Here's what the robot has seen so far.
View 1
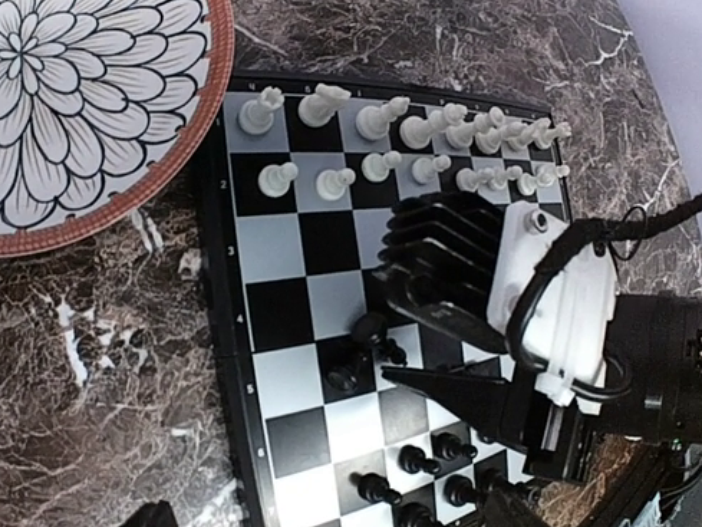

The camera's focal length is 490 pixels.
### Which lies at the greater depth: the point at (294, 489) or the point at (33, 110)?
the point at (294, 489)

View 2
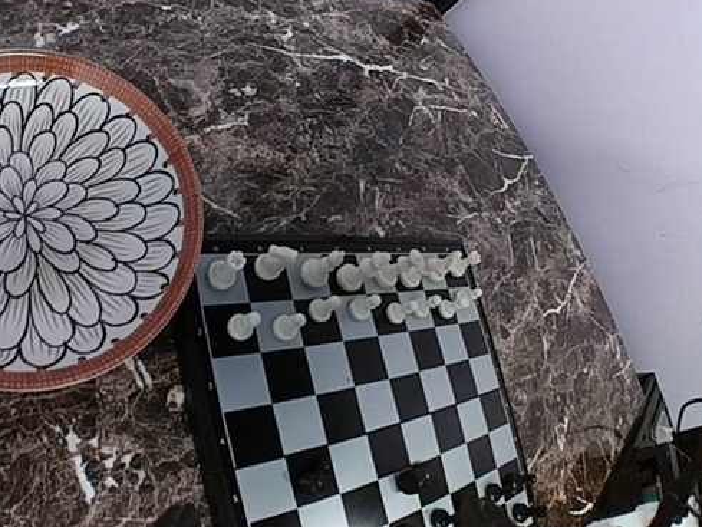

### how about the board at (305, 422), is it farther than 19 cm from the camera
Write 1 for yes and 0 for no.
1

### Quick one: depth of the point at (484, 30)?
76.1 cm

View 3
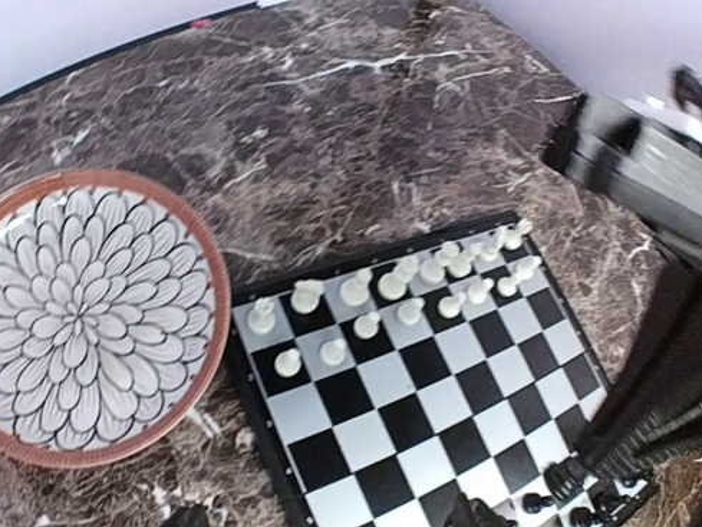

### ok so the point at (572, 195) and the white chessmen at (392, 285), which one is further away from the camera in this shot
the point at (572, 195)

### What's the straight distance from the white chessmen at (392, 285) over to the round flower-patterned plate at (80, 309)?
21.7 cm

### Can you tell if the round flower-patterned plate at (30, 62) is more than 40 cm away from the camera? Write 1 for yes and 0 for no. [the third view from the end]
0

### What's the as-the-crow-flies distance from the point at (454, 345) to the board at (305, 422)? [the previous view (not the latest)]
15.9 cm

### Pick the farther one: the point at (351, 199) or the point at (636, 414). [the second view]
the point at (636, 414)

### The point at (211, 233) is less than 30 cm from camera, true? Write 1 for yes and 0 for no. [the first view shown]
1

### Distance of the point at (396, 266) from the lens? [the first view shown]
12.9 cm

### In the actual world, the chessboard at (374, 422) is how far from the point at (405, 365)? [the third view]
4.6 cm

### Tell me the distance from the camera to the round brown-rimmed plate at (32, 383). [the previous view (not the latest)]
18.6 cm

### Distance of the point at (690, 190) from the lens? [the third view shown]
10.8 cm

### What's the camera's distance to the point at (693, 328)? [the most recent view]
13.1 cm

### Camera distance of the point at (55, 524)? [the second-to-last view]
19.3 cm

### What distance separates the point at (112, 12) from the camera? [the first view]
21.0 cm

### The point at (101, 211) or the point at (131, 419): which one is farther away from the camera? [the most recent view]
the point at (101, 211)

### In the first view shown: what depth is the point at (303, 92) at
25.2 cm

